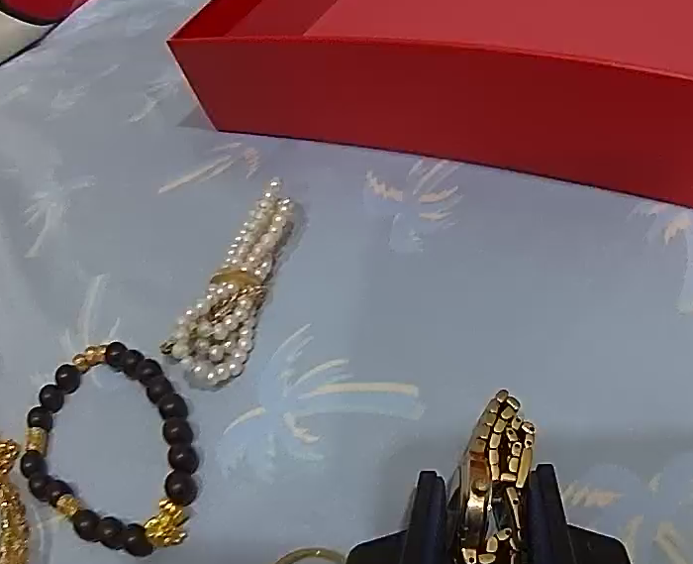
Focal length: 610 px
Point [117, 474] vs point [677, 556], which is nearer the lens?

Point [677, 556]

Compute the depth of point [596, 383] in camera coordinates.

Roughly 0.134 meters

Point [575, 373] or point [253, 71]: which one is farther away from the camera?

Point [253, 71]

